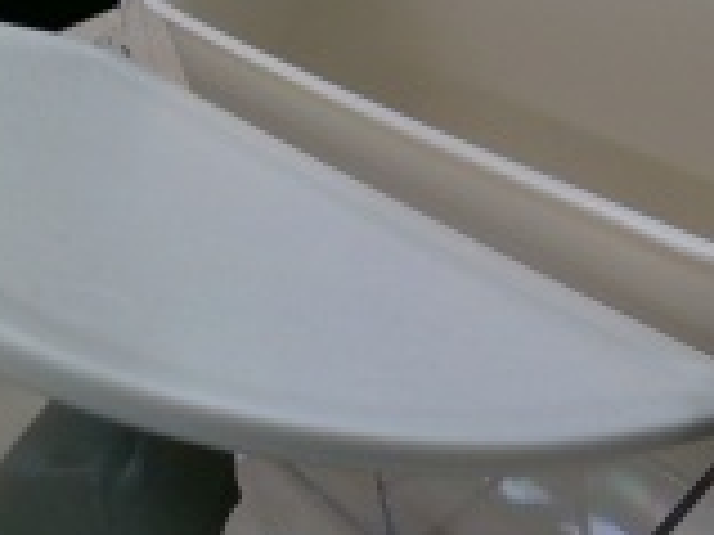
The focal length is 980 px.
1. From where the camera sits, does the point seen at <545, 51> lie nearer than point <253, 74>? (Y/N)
N
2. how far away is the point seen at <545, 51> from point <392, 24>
I'd say 4.2 cm.
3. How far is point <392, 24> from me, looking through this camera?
Close to 24.4 cm.
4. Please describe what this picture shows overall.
This is a blurry close-up dominated by a smooth, pale piece with a rounded edge, with a beige, thin-rimmed object behind it. Below are a dark grey-green shape, a light tiled-looking surface with thin dark lines, and some shiny reflections. The top left corner is dark.
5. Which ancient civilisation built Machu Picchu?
Machu Picchu was built by the Inca in the fifteenth century.
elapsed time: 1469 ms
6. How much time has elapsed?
The elapsed time is 1469 ms.
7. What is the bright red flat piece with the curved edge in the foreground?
The flat piece with the curved edge is pale grey or white, not red, and it looks like a lid or tray.
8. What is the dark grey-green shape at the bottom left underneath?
The large pale curved piece
